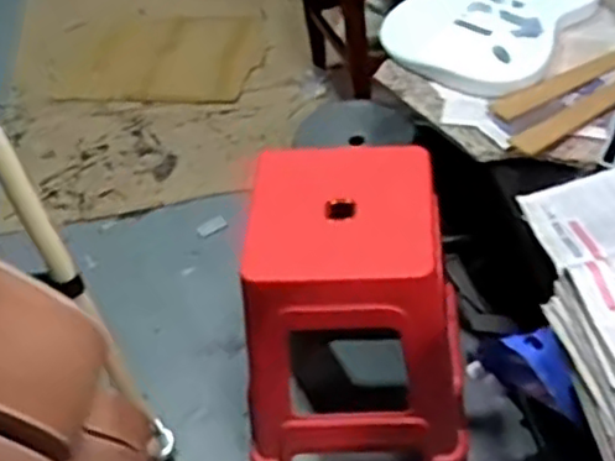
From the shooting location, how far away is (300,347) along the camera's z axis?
61.17 inches

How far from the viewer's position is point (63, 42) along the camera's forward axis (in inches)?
96.75

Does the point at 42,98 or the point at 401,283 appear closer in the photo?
the point at 401,283

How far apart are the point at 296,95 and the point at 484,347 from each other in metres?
0.88

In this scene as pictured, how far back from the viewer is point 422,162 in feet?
4.00

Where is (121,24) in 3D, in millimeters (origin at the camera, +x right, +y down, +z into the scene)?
(-535, -604, 2452)

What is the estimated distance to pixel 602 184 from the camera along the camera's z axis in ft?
3.71

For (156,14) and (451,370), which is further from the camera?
(156,14)

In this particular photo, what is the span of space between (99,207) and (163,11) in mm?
825

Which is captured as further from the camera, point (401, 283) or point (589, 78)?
point (589, 78)

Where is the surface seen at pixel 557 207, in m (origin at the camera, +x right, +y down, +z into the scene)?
(0.352, -0.033, 1.114)

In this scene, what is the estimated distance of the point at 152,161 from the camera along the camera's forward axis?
1.99 meters

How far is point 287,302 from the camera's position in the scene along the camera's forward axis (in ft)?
3.75

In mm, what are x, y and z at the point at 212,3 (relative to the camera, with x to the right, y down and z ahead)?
(-276, -670, 2432)

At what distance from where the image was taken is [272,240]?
1.17 metres

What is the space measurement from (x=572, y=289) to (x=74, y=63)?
176.1 cm

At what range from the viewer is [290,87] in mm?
2087

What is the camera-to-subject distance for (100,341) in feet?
1.66

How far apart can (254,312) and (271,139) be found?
877mm

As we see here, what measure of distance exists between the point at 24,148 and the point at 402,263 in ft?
4.08

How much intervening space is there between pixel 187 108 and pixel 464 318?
3.158 feet

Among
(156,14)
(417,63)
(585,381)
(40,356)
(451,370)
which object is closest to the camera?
(40,356)

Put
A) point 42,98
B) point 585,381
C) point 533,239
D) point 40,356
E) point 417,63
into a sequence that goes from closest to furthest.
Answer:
point 40,356, point 585,381, point 533,239, point 417,63, point 42,98
